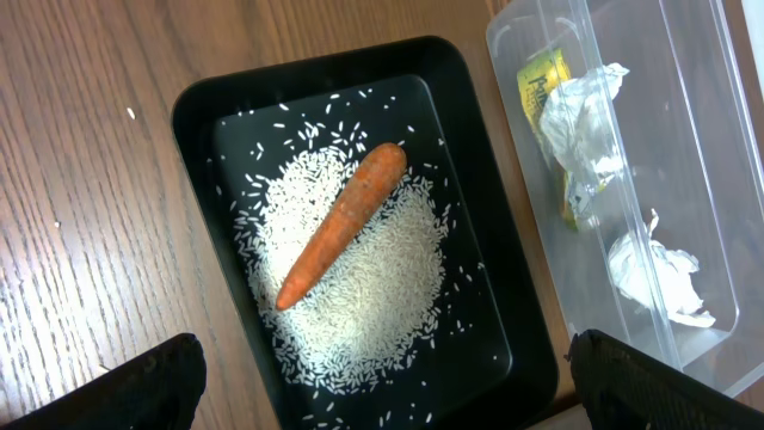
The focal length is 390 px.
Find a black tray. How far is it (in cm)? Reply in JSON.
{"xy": [484, 387], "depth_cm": 30.0}
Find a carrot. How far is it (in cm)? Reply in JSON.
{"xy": [373, 183], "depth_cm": 24.9}
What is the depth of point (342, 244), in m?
0.247
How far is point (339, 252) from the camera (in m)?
0.250
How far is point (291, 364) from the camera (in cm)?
25.3
